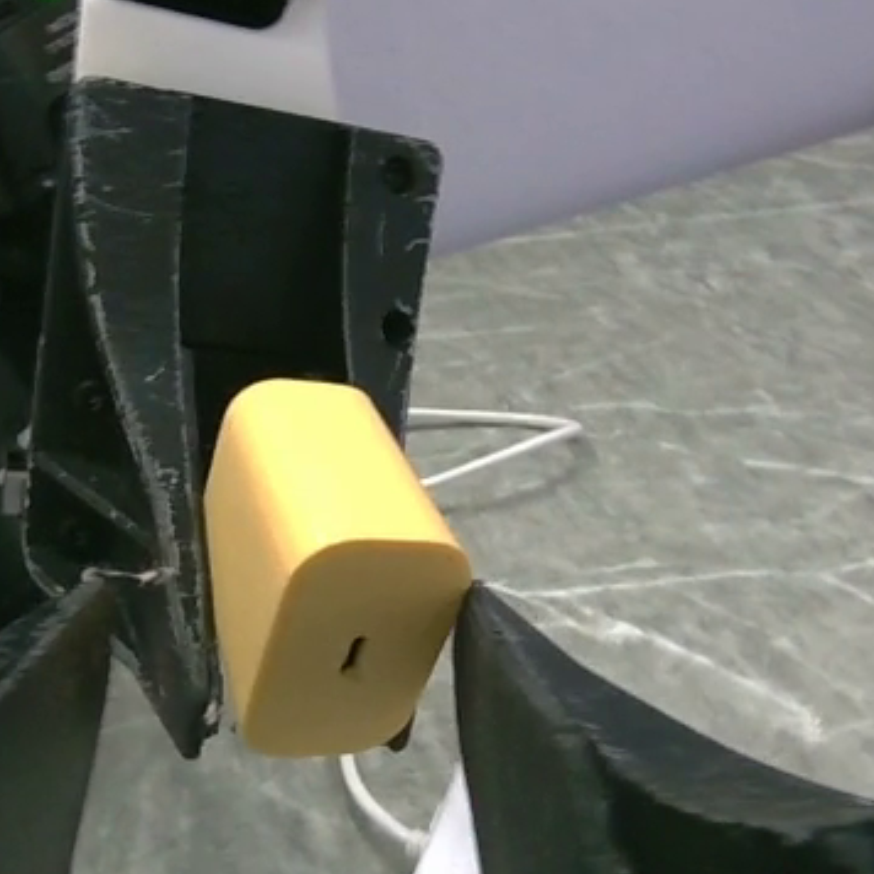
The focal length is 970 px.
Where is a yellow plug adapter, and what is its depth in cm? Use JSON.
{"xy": [337, 568], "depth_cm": 12.6}
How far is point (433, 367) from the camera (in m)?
0.63
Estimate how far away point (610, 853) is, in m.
0.07
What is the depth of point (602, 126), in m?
0.76
